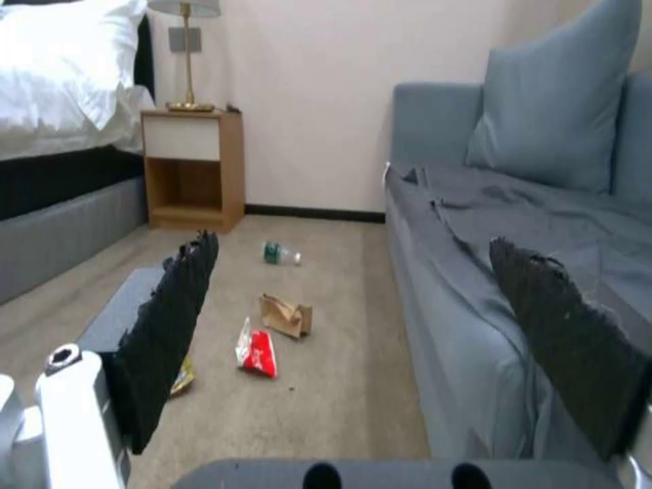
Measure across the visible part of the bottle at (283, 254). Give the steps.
Actual size ≈ 16.1 cm
Endpoints: (262, 251), (301, 257)
Size in pixels = √((301 - 262)² + (257 - 251)²) = 39 px
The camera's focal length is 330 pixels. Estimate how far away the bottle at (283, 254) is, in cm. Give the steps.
Depth = focal length · actual size / size in pixels = 330 · 16.1 / 39 = 136.2 cm
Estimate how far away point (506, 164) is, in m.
1.308
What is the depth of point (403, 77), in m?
1.762
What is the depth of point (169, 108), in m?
1.590
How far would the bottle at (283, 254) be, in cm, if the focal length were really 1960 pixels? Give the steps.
Depth = focal length · actual size / size in pixels = 1960 · 16.1 / 39 = 809.1 cm
